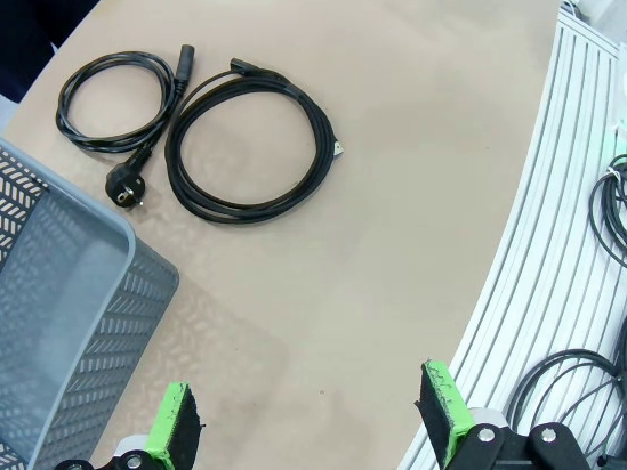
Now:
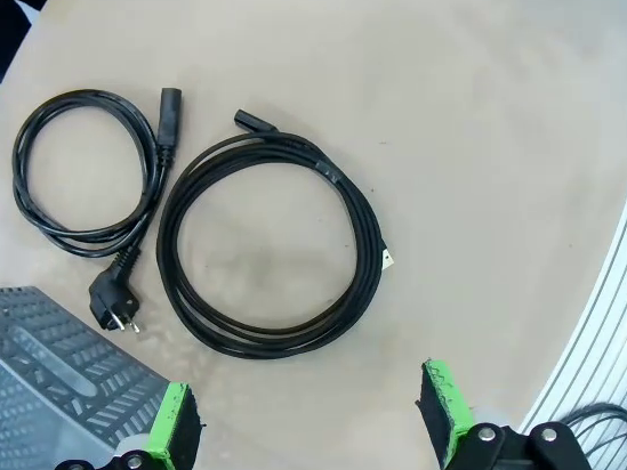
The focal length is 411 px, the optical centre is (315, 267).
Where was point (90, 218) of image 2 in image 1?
[115, 132]
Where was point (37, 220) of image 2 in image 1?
[71, 134]
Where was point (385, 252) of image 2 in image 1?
[336, 143]
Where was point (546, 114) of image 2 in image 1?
[457, 62]
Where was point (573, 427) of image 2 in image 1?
[551, 371]
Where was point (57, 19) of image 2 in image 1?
[105, 14]
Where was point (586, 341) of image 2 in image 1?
[546, 284]
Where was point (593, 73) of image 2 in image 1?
[494, 37]
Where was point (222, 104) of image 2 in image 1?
[222, 60]
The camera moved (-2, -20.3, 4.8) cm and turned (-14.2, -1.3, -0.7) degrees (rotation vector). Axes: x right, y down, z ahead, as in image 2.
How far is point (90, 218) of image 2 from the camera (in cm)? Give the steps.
In image 1: (115, 132)
Lens distortion: too large to triangulate
Depth: about 31.2 cm
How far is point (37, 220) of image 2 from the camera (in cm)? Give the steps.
In image 1: (71, 134)
Lens distortion: too large to triangulate
Depth: about 29.9 cm
